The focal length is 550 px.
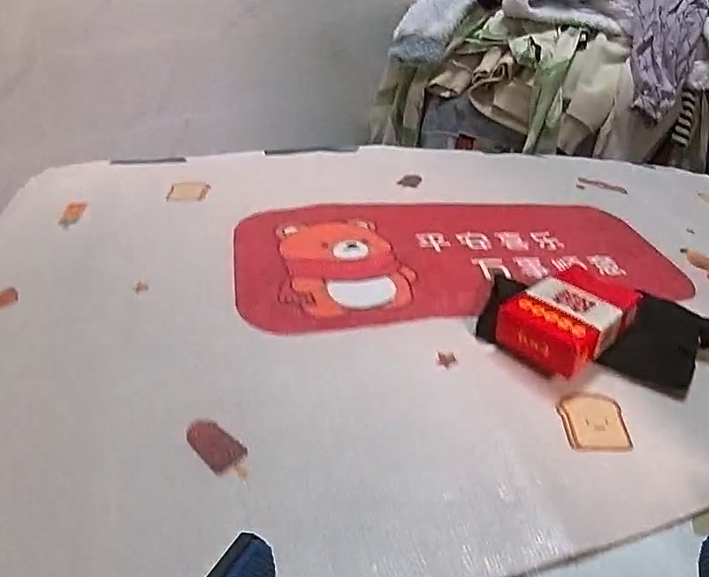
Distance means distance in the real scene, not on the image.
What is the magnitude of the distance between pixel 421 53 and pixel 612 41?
397 mm

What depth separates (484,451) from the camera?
0.255 m

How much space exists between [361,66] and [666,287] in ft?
3.320

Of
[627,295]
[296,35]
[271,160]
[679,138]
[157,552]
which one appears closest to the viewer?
[157,552]

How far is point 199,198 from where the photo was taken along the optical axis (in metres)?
0.493

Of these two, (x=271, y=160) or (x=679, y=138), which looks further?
(x=679, y=138)

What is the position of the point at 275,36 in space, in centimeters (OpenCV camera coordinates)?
(-19.8, -55.5, 111.0)

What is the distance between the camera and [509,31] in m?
0.947

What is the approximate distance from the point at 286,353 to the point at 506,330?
129 millimetres

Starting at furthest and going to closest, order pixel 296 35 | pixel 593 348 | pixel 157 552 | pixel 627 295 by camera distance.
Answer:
pixel 296 35 > pixel 627 295 > pixel 593 348 > pixel 157 552

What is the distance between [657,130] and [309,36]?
0.763m

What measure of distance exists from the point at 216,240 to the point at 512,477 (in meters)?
0.292

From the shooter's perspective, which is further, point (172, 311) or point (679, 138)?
point (679, 138)

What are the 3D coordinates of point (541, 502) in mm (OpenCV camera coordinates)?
(85, 99, 229)

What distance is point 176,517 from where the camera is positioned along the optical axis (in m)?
0.219

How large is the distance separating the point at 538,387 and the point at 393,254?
0.163 meters

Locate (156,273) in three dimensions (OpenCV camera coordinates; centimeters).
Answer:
(-14.6, -1.5, 38.2)

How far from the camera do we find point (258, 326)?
334mm

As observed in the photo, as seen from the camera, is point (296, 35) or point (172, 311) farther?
point (296, 35)

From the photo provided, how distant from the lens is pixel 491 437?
0.263 meters

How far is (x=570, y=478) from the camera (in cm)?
24.0

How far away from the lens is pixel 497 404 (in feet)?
0.927

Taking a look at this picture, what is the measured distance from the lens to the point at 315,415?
27.4 cm
